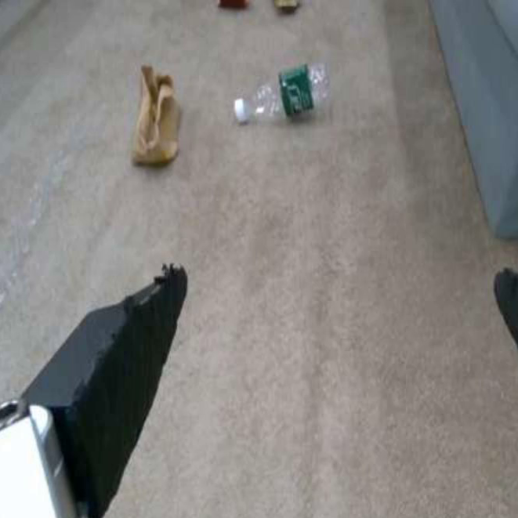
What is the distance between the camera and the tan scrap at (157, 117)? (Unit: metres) 0.688 metres.
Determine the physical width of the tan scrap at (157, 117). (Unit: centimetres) 7.3 centimetres.
